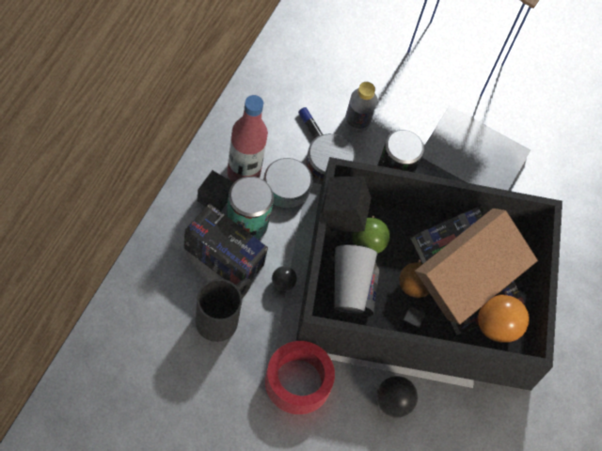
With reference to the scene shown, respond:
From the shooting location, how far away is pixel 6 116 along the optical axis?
111.90 inches

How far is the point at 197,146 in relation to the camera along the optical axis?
2131 mm

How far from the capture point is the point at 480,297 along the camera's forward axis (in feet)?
6.320

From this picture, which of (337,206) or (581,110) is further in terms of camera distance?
(581,110)

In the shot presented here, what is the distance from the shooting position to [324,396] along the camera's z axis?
6.254 ft

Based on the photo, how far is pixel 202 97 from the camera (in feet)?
9.598

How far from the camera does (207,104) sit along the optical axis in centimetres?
291.8

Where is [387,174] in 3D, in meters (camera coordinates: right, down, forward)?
(0.144, -0.086, 2.012)

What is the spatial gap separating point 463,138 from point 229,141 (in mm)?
421

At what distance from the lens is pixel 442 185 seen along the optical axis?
2.018 m

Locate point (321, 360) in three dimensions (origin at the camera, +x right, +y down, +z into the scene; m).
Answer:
(0.032, 0.216, 1.932)

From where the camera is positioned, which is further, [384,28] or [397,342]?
[384,28]

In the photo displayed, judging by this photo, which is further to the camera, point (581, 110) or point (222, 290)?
point (581, 110)

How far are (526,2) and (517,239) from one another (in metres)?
0.388

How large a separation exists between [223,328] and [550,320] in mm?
524

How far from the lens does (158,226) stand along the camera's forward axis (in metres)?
2.055

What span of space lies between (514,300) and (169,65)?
132.9 centimetres

